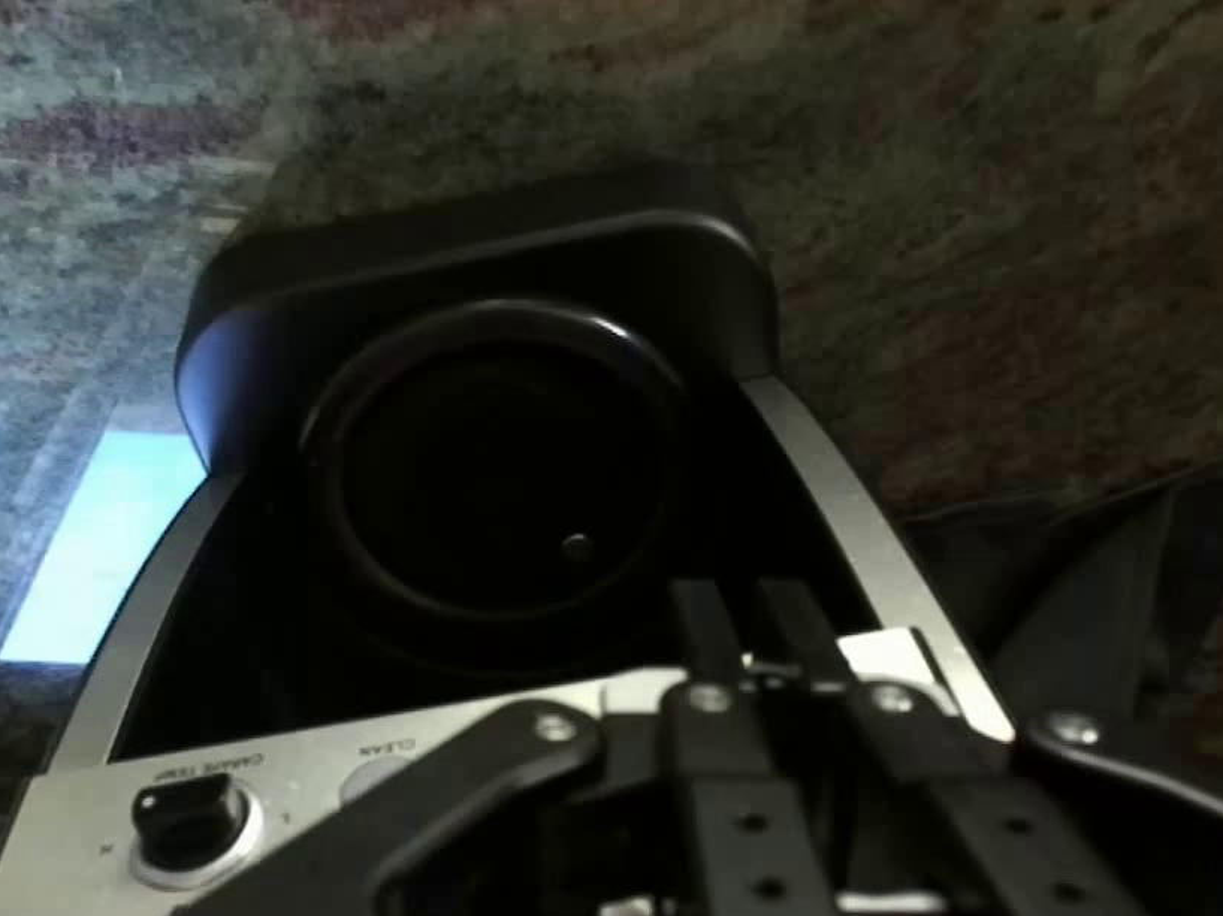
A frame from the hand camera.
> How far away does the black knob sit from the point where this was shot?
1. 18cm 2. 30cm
1
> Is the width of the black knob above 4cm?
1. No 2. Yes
1
